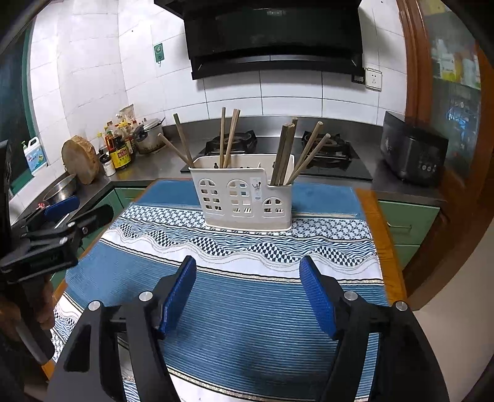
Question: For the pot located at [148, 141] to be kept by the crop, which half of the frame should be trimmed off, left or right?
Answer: Right

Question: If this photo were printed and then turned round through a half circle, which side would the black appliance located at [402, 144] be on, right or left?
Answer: Left

